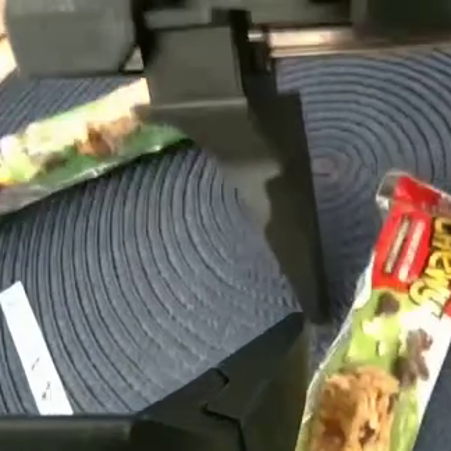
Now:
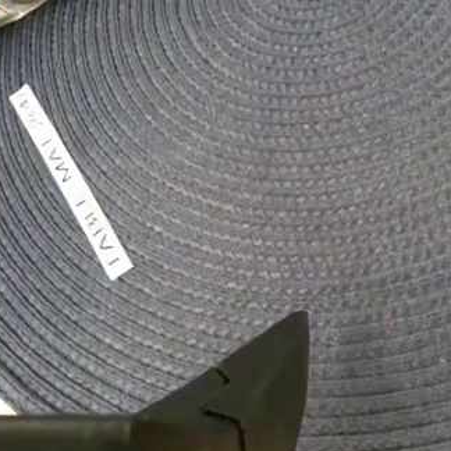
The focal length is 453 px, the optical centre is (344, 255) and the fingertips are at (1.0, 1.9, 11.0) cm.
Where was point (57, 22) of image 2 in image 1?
[61, 217]
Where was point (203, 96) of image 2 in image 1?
[204, 306]
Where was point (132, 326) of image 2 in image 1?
out of view
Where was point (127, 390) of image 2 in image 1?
out of view
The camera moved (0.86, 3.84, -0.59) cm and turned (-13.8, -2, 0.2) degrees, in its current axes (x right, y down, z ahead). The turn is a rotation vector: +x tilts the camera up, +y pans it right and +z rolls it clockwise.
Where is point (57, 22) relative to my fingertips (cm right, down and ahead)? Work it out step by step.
Match in image 1: (61, 217)
Lens distortion: small
Corrected for the turn = (61, 217) rotated by (13.8, 2, -0.2) degrees = (69, 106)
Disparity in y = 106 - 22 = 84 px
Pixels from centre = 106 - 255 = -149 px
Depth = (focal length * move down - pixels from centre * move ahead) / disparity = (453 * 3.84 - (-149) * (-0.59)) / 84 = (1739.52 - 87.91) / 84 = 1651.61 / 84 = 19.7 cm
Right of the camera ≈ -12.7 cm
Down from the camera ≈ -10.3 cm
From the fingertips = (right, down, depth) - fingertips = (-12.7, -10.3, 19.7) - (1.0, 1.9, 11.0) = (-13.7, -12.2, 8.7) cm
Between the fingers? no
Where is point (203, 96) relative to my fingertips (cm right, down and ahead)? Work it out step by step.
Match in image 1: (204, 306)
Lens distortion: small
Corrected for the turn = (204, 306) rotated by (13.8, 2, -0.2) degrees = (221, 197)
Disparity in y = 197 - 96 = 101 px
Pixels from centre = 197 - 255 = -58 px
Depth = (focal length * move down - pixels from centre * move ahead) / disparity = (453 * 3.84 - (-58) * (-0.59)) / 101 = (1739.52 - 34.22) / 101 = 1705.3 / 101 = 16.9 cm
Right of the camera = (x - centre x) * depth / focal length = (203 - 344) * 16.9 / 453 = -5.3 cm
Down from the camera = (y - centre y) * depth / focal length = (96 - 255) * 16.9 / 453 = -5.9 cm
From the fingertips = (right, down, depth) - fingertips = (-5.3, -5.9, 16.9) - (1.0, 1.9, 11.0) = (-6.3, -7.8, 5.9) cm
Between the fingers? no
